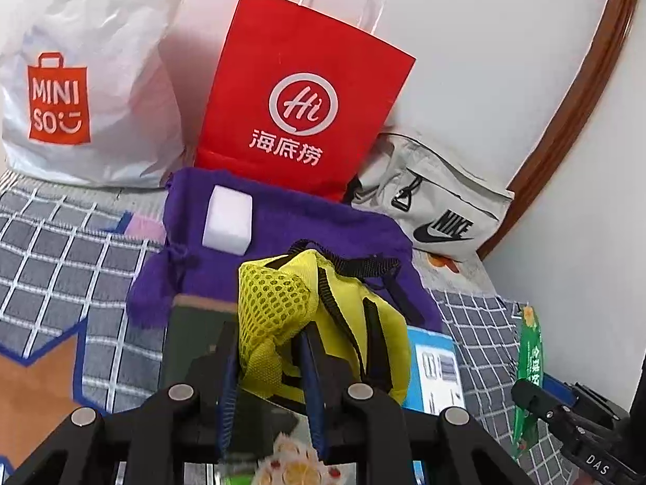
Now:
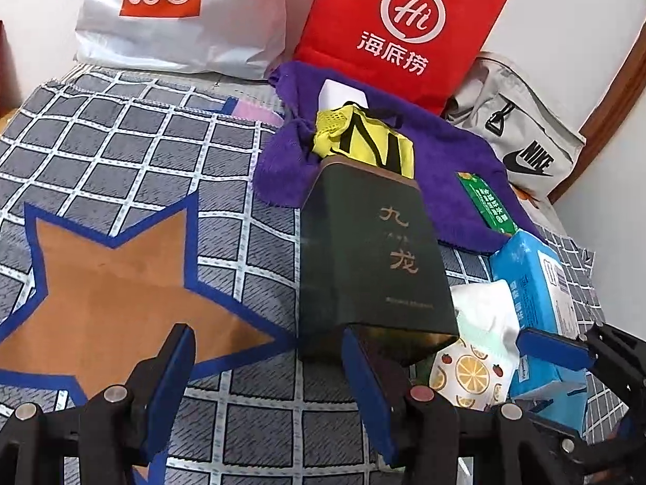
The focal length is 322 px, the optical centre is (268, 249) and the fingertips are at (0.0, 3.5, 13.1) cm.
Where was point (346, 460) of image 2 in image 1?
out of view
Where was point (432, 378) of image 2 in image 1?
[257, 479]
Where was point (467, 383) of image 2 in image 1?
[295, 483]
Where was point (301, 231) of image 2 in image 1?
[164, 351]
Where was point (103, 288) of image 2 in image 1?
[20, 396]
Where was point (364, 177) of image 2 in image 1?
[203, 314]
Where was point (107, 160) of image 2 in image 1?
[22, 285]
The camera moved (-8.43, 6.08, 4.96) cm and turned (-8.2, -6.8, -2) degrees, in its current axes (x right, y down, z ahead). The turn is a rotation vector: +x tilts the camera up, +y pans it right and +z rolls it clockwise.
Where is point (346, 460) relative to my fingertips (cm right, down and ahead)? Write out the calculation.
Same point in image 1: out of view, so can't triangulate
Depth by eye ≈ 15.1 cm
Right of the camera ≈ 4.5 cm
Down from the camera ≈ 12.0 cm
Offset = (right, down, depth) - fingertips = (4.5, 12.0, 15.1) - (0.0, 3.5, 13.1) = (4.5, 8.5, 2.0) cm
Between the fingers? no
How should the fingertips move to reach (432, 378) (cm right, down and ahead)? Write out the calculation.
Same point in image 1: (257, 479)
Lens distortion: too large to triangulate
Depth by eye ≈ 15.9 cm
Right of the camera ≈ 9.5 cm
Down from the camera ≈ 7.4 cm
Offset = (right, down, depth) - fingertips = (9.5, 7.4, 15.9) - (0.0, 3.5, 13.1) = (9.5, 3.9, 2.8) cm
Between the fingers? no
